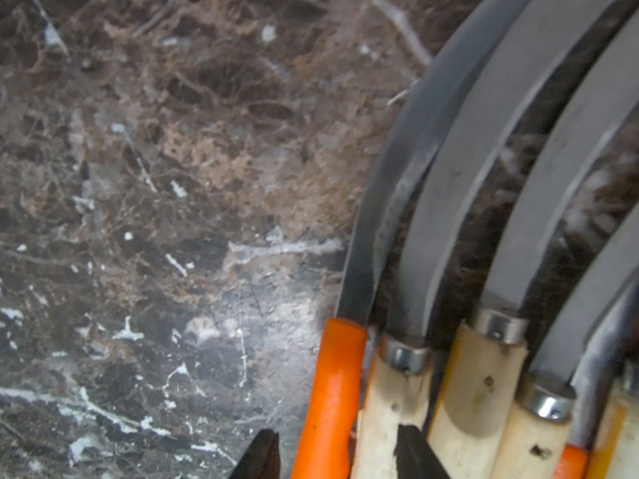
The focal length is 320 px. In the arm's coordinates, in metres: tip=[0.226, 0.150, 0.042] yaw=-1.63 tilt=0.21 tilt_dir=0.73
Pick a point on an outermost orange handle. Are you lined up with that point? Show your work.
Outermost orange handle: pixel (322, 424)
Spot straight below the gripper: (350, 390)
Offset right in the picture ≈ -0.010 m
Offset up in the picture ≈ -0.015 m
Picture right, in the arm's axes = (cos(yaw), sin(yaw)) = (cos(-1.63), sin(-1.63)) = (-0.059, -0.998)
Picture up, in the arm's axes = (-sin(yaw), cos(yaw)) = (0.998, -0.059)
Move = offset right * picture right + offset up * picture up = -0.010 * (-0.059, -0.998) + (-0.015) * (0.998, -0.059) = (-0.014, 0.011) m
Goal = tip + move = (0.226, 0.150) + (-0.014, 0.011) = (0.212, 0.161) m
Length of the move = sqrt((-0.014)^2 + 0.011^2) = 0.018 m
Lined up (within 0.02 m)? 0.018 < 0.02, so yes
